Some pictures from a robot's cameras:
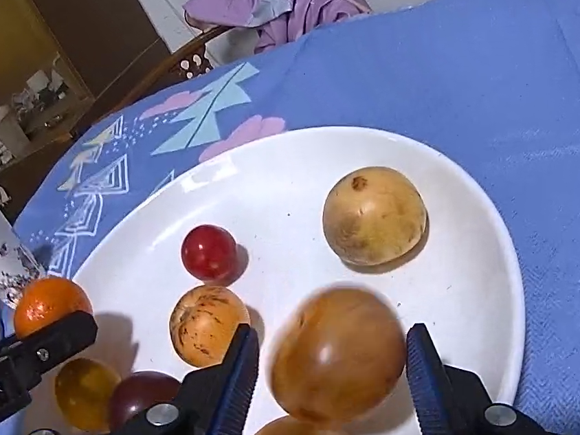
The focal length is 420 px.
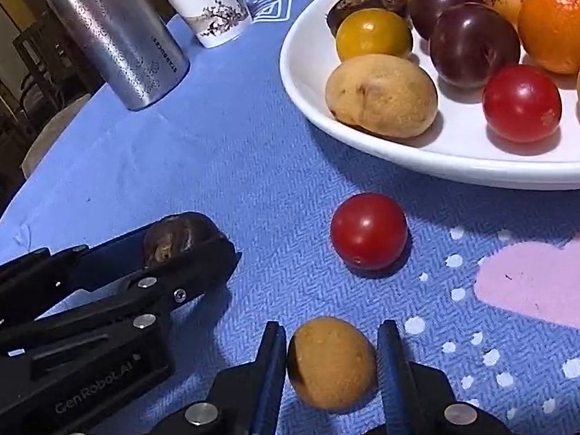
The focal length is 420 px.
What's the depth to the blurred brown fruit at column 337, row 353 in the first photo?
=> The depth is 106 mm.
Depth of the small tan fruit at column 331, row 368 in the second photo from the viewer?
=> It's about 114 mm away.
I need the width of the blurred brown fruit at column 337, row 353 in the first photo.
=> Around 35 mm, I'd say.
